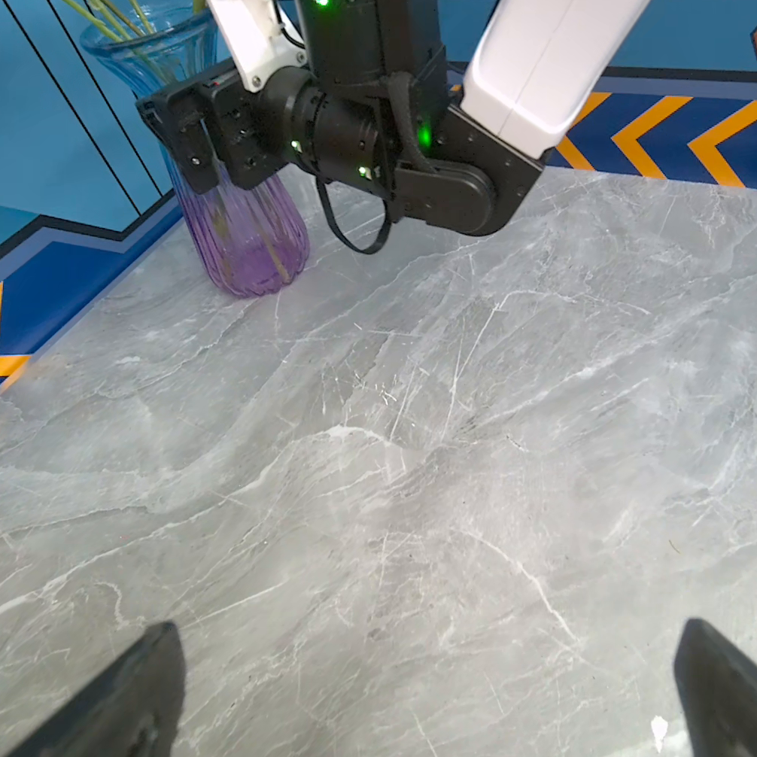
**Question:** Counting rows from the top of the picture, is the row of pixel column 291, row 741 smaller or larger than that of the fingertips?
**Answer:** Larger.

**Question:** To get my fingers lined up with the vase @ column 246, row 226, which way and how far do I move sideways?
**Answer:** Left by 0.162 m.

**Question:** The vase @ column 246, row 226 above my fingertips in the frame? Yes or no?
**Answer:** Yes.

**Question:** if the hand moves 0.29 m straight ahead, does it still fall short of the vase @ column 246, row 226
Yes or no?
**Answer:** Yes.

